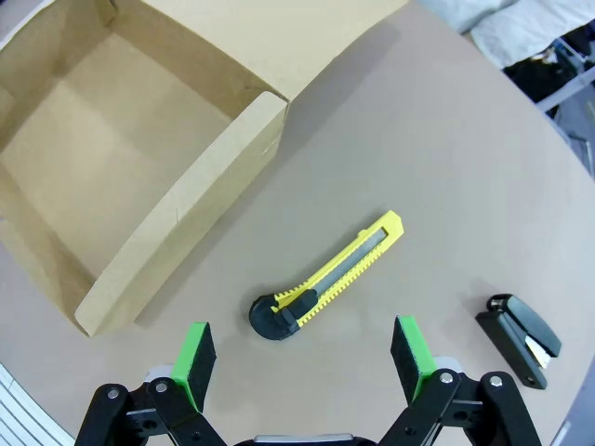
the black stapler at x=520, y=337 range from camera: 25.7 centimetres
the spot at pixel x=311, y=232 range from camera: 26.9 centimetres
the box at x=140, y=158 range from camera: 25.7 centimetres
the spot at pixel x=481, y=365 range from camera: 27.5 centimetres
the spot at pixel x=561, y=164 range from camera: 33.3 centimetres
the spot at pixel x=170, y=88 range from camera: 27.0 centimetres
